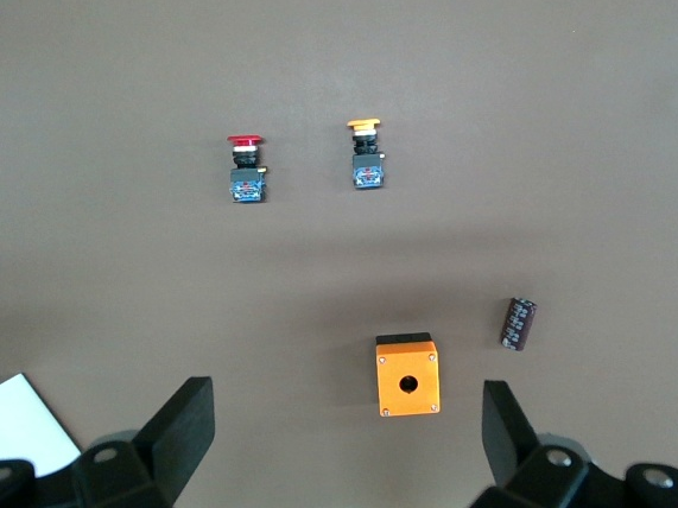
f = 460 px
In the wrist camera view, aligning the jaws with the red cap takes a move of 0.14m to the left and 0.12m up.
